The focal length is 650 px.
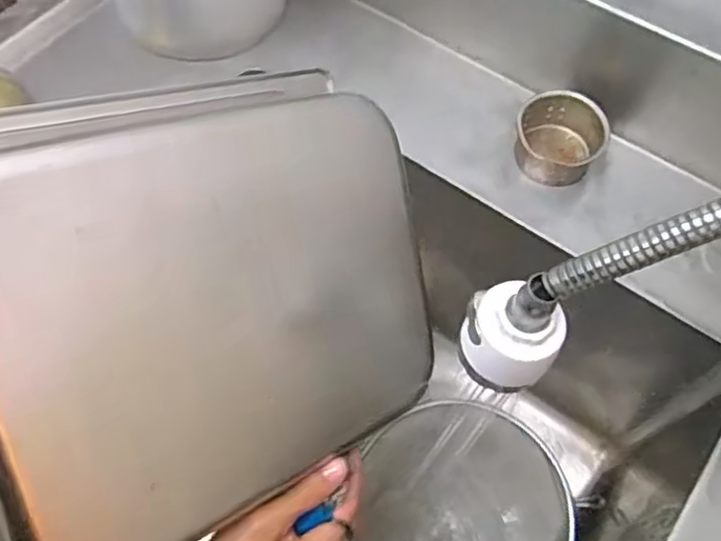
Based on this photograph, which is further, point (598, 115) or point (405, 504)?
point (405, 504)

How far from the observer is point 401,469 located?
2.500ft

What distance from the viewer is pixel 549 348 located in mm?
312

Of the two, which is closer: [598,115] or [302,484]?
[302,484]

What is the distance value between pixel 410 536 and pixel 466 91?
478 millimetres

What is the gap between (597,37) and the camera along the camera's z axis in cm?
54.1

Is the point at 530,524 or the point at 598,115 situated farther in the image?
the point at 530,524

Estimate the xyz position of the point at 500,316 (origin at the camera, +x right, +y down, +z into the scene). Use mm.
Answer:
(67, 22, 311)

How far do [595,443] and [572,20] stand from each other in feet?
1.52

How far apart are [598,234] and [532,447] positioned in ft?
0.95

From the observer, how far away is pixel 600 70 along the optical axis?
557 millimetres

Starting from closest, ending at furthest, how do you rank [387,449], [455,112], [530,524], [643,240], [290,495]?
[643,240] → [290,495] → [455,112] → [530,524] → [387,449]

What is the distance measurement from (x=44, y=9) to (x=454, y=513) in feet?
2.23

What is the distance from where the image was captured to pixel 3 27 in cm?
64.2

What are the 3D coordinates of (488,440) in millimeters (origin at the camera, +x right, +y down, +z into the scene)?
(147, 195, 749)

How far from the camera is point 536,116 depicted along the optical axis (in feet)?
1.87

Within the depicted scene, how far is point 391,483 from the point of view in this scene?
29.81 inches

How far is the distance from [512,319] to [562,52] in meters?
0.35

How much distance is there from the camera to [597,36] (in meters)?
0.54

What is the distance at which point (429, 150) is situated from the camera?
0.62m

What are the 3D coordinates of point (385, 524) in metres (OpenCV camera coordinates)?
(0.028, 0.287, 0.737)

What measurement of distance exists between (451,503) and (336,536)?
377 millimetres

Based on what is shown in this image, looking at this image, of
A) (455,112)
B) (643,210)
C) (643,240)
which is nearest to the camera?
(643,240)
